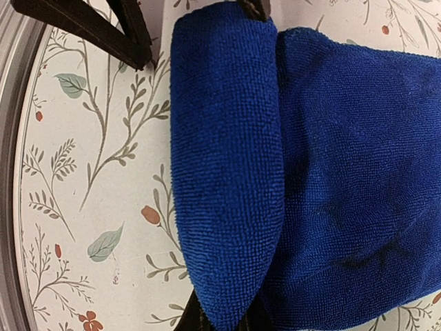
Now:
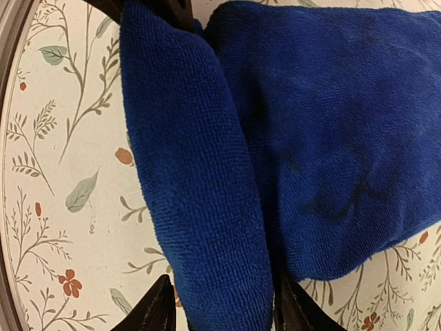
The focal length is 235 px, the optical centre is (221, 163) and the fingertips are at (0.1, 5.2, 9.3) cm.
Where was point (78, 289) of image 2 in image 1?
[98, 329]
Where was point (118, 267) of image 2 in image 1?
[142, 317]
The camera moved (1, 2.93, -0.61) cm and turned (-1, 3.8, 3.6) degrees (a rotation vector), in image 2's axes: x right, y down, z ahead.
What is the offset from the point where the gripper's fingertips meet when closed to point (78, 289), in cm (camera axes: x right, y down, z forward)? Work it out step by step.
In image 1: (98, 329)
Lens distortion: too large to triangulate
Depth: about 10.8 cm
Right of the camera: about -8.5 cm
Down from the camera: about 7.5 cm
From the fingertips = (right, down, depth) - fingertips = (-8.5, 7.5, 10.8) - (0.1, 5.2, 9.3) = (-8.6, 2.3, 1.5) cm
Would closing now pinch that exact spot? no
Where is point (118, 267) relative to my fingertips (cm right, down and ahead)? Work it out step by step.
In image 1: (142, 317)
Lens distortion: too large to triangulate
Depth: about 10.8 cm
Right of the camera: about -5.4 cm
Down from the camera: about 5.5 cm
From the fingertips = (right, down, depth) - fingertips = (-5.4, 5.5, 10.8) - (0.1, 5.2, 9.3) = (-5.5, 0.3, 1.5) cm
Would closing now pinch that exact spot? no
